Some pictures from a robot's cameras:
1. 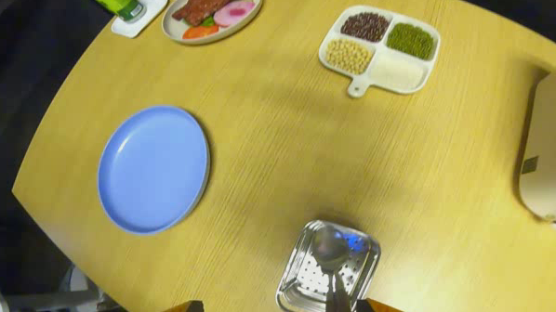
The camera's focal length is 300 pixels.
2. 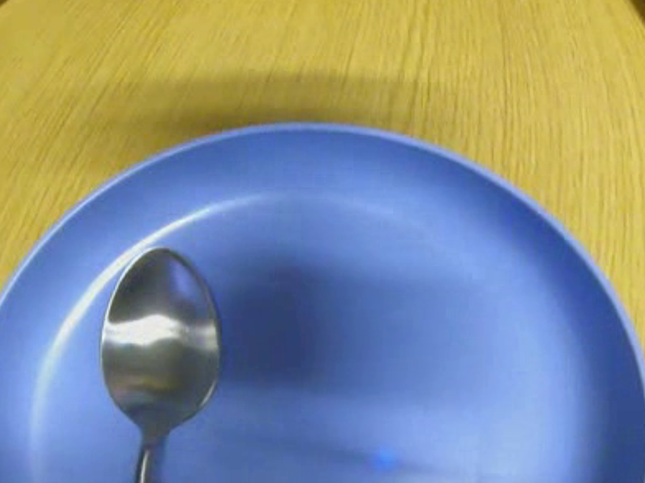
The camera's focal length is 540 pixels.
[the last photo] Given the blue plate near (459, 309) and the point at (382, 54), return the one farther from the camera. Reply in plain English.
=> The point at (382, 54) is deeper.
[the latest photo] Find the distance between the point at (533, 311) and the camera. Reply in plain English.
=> It's about 15.8 cm away.
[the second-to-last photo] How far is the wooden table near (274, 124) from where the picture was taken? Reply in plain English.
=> Approximately 41.4 cm.
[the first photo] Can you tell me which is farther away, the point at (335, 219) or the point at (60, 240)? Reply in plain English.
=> The point at (60, 240), by depth.
